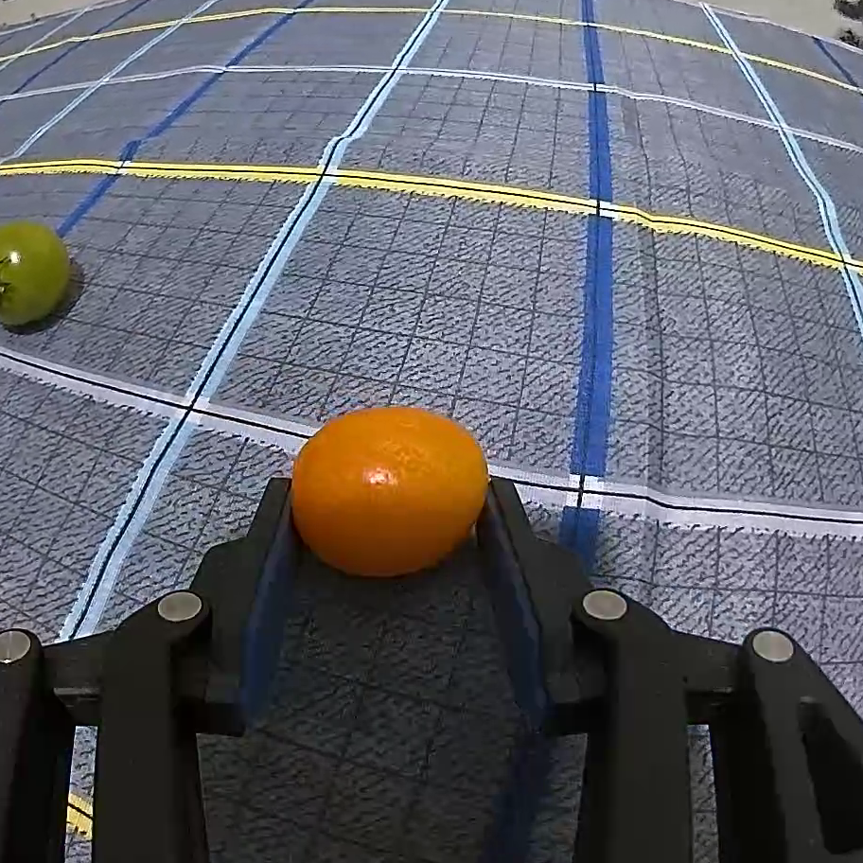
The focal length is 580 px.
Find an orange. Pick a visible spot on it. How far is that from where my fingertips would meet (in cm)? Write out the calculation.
Where the fingertips would meet: at (391, 506), depth ≈ 12.9 cm
Orange: at (389, 487), depth ≈ 9.9 cm
Forward = object depth - fingertip depth = 9.9 - 12.9 = -3.0 cm
Right of the fingertips ≈ -0.1 cm
Down from the fingertips ≈ -1.2 cm
Straight-line distance = sqrt(forward^2 + right^2 + down^2) = sqrt((-3.0)^2 + (-0.1)^2 + (-1.2)^2) = 3.2 cm
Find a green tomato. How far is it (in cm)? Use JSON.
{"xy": [21, 265], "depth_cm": 16.1}
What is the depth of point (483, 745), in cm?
9.4
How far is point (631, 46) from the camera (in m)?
0.296
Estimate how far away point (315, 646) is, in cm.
11.0
